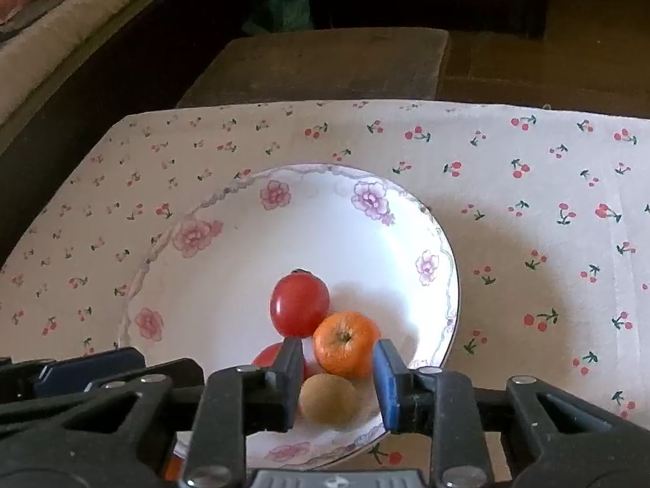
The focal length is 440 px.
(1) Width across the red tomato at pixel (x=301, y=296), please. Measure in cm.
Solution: 3.0 centimetres.
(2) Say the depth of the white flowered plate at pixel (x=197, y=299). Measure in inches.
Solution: 10.1 inches.
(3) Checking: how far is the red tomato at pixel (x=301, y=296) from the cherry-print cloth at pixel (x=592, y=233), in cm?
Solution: 18.0 centimetres.
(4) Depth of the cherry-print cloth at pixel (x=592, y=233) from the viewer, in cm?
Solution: 23.5 centimetres.
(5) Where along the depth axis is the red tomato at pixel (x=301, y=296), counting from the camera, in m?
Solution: 0.219 metres.
